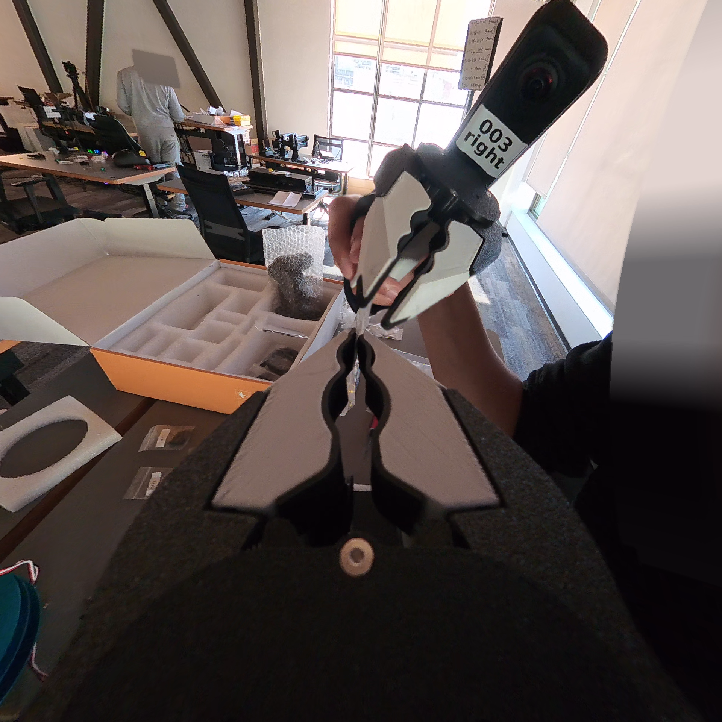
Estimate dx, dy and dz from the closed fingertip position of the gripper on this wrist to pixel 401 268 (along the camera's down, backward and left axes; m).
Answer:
(-0.052, -0.064, -0.029)

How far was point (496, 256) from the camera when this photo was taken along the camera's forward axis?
0.189m

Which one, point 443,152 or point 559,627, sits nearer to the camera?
point 559,627

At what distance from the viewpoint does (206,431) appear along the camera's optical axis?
43.9 cm

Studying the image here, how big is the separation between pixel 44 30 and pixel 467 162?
28.208 feet

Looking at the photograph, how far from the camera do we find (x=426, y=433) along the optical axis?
0.263 feet

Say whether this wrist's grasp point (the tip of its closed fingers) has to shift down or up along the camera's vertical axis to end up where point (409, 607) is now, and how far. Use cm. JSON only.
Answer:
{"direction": "down", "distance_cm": 5.2}

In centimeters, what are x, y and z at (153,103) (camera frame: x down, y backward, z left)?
(-276.3, -325.6, 223.3)

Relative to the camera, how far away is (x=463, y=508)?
0.063 m

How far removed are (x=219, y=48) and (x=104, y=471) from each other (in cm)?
714.9

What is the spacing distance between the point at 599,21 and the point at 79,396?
18.722ft

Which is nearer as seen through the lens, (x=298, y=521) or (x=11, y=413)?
(x=298, y=521)

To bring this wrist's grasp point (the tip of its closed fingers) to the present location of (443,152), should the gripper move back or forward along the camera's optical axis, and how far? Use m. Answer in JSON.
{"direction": "forward", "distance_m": 0.057}

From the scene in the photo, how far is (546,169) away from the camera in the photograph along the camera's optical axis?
4002 mm

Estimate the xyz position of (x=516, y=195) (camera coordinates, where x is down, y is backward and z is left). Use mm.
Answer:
(-2686, -4912, -2516)

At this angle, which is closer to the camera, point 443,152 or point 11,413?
point 443,152

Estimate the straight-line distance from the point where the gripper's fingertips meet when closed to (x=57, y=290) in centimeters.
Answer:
73.6

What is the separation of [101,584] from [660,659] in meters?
0.451

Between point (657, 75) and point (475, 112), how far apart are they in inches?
141.36

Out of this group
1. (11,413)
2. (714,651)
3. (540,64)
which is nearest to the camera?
(540,64)

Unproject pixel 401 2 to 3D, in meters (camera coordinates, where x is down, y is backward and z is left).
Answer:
(-5.095, -4.304, -0.574)

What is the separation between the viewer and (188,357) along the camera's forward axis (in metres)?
0.468

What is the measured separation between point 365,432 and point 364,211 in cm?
33.5

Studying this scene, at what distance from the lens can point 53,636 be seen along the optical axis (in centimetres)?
26.9

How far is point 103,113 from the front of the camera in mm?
4188

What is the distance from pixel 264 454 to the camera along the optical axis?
74mm

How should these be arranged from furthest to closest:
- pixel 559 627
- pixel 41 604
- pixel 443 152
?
pixel 41 604, pixel 443 152, pixel 559 627
